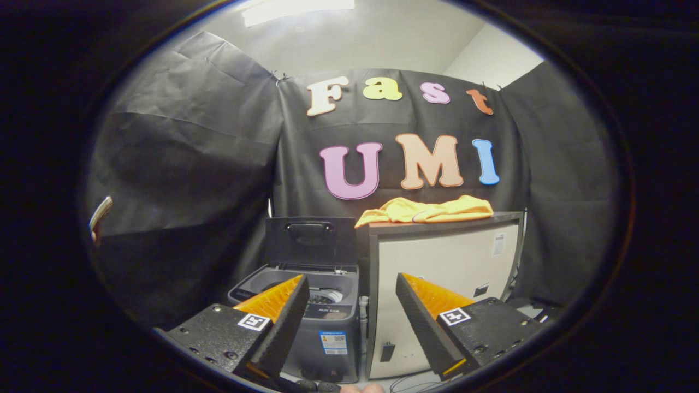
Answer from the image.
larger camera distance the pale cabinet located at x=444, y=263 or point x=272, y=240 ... Point x=272, y=240.
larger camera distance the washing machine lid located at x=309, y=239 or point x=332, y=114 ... Point x=332, y=114.
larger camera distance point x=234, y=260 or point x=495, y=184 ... Point x=495, y=184.
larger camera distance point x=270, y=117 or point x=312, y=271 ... Point x=270, y=117.
